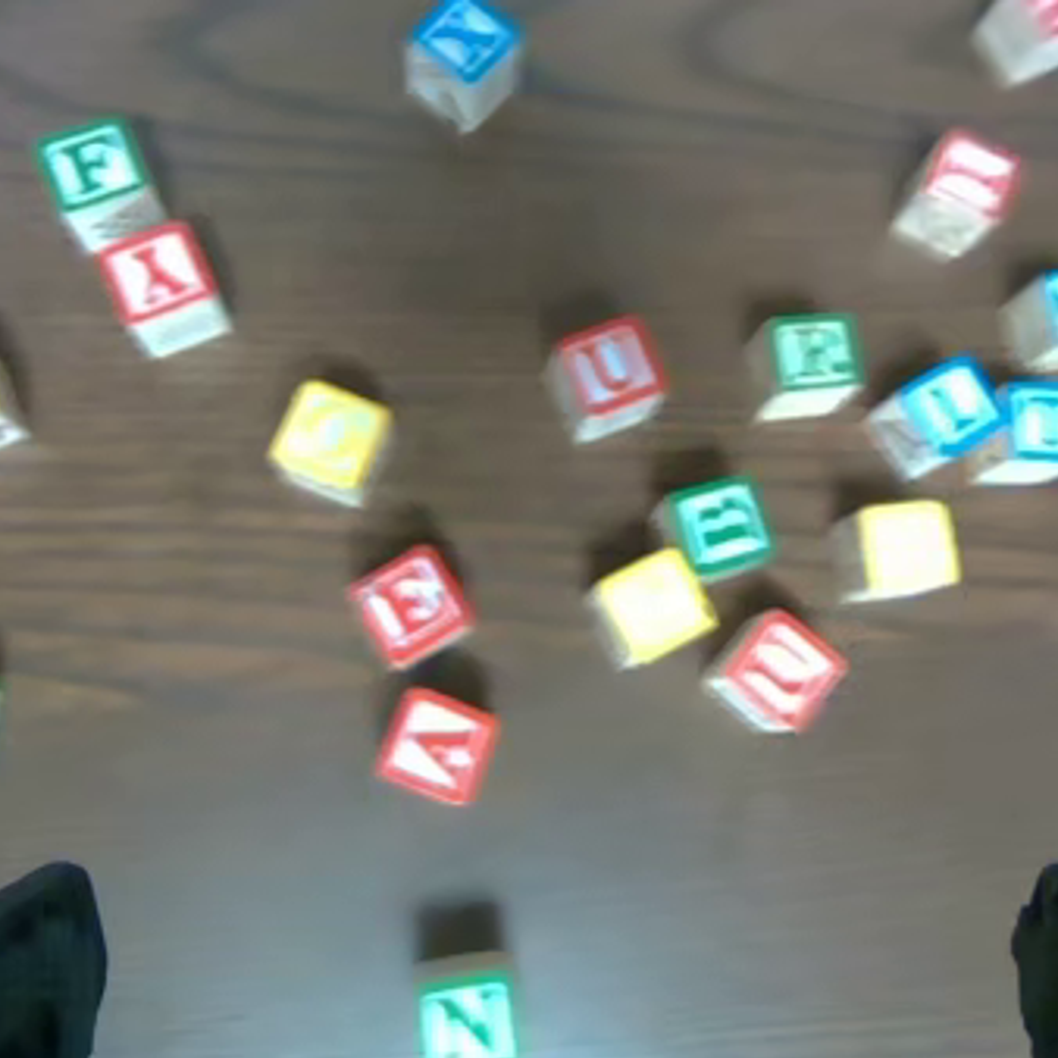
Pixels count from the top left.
Q: In image pixels, stepping by dx = x of the butterfly cube @ (89, 158) minus x of the yellow-topped cube @ (652, 605) moves you which way, left or right?
A: left
Q: If you widened the canvas to add room next to the butterfly cube @ (89, 158) on the side away from the red-bordered cube @ (414, 611), which edge would you extend, left or right?
A: left
Q: If the image is turned a quarter turn counterclockwise, does the yellow-topped cube @ (652, 605) end up higher or lower than the red-bordered cube @ (414, 611)?
A: higher
